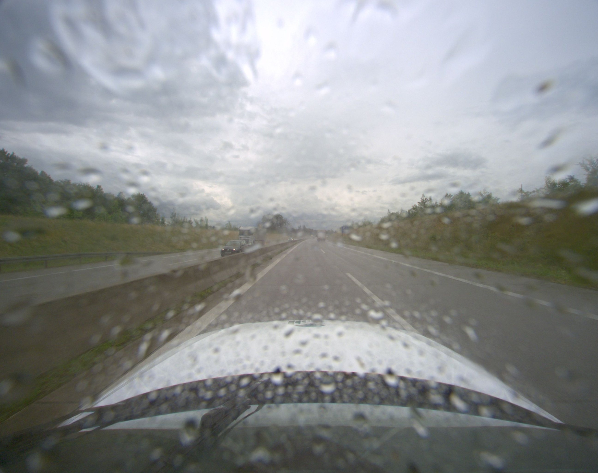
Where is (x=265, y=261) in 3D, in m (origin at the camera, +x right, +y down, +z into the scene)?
(-2.43, 1.65, 14.49)

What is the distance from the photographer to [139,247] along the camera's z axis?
2661 cm

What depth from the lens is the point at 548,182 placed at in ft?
68.0

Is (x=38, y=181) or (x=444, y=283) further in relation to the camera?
(x=38, y=181)

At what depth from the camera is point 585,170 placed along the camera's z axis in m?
17.2

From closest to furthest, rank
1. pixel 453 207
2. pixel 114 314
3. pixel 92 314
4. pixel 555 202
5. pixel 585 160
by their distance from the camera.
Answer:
pixel 92 314
pixel 114 314
pixel 555 202
pixel 585 160
pixel 453 207

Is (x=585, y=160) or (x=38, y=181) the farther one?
(x=38, y=181)

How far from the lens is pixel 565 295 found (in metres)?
5.54

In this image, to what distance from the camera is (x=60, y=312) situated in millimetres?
2812

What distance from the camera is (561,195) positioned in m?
15.2

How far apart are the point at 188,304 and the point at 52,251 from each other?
833 inches

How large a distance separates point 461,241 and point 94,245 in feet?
110

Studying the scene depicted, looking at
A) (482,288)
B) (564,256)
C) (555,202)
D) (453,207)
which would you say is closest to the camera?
(482,288)

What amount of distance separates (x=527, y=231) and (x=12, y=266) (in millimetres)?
32928

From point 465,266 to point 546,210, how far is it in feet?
32.4

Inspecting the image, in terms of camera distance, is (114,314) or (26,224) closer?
(114,314)

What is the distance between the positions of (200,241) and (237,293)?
40858 mm

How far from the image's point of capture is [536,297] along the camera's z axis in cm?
539

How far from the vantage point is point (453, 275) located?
27.3 ft

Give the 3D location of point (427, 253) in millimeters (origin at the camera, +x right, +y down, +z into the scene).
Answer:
(10533, 1508, 18987)

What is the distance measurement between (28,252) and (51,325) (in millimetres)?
21390

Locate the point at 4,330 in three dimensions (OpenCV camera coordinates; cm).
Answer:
(-308, 97, 231)

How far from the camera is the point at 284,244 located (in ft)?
123
